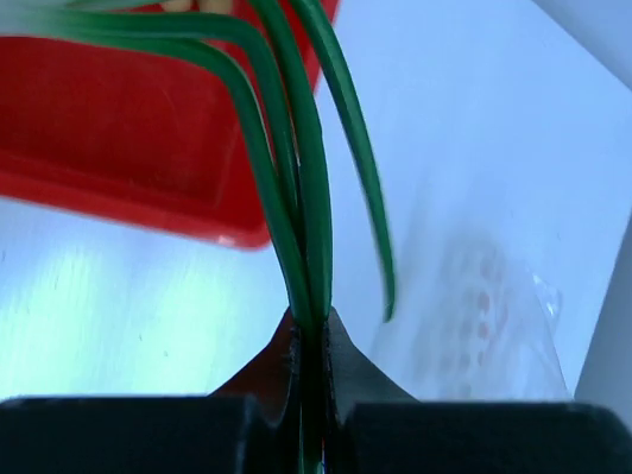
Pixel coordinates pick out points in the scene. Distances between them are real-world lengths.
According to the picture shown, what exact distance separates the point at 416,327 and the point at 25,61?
1.373 ft

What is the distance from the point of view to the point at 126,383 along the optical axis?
1.147 feet

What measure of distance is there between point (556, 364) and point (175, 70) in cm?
65.9

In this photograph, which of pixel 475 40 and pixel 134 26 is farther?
pixel 475 40

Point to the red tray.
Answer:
(89,127)

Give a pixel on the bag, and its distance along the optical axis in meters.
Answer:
[492,329], 0.583 meters

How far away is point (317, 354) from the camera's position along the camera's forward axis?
0.107 meters

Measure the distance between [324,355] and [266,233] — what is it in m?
0.219

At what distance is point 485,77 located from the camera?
49.7cm

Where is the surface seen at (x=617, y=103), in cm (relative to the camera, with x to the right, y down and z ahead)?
(41.7, -18.4, 64.4)

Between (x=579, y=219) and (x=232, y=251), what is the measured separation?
20.22 inches

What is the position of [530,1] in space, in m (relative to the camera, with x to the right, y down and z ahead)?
(0.234, -0.257, 0.512)

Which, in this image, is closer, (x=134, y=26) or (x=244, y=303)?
(x=134, y=26)

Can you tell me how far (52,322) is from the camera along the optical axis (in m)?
0.316

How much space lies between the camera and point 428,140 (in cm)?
46.9

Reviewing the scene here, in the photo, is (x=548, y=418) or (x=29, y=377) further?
(x=29, y=377)

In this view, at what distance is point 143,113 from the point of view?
326 millimetres

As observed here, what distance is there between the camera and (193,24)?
106 mm

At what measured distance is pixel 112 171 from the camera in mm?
322
